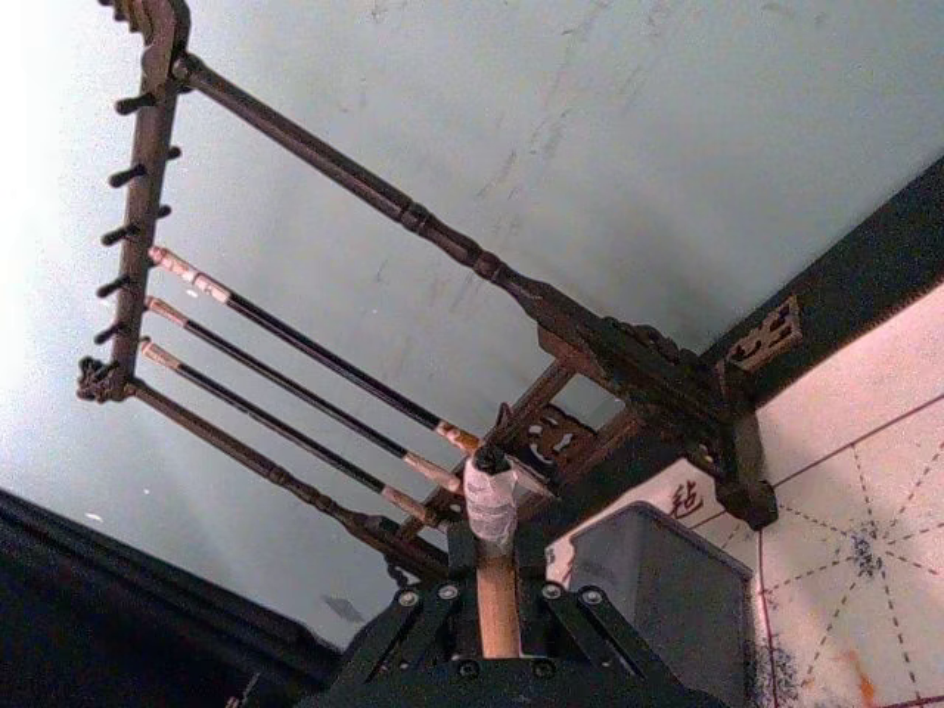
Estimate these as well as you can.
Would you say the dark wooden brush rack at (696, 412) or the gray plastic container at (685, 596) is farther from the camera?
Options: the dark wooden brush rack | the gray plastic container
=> the dark wooden brush rack
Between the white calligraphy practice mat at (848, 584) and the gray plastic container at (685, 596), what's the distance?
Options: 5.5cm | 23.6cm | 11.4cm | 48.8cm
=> 5.5cm
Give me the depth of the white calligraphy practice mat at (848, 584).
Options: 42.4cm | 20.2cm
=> 20.2cm
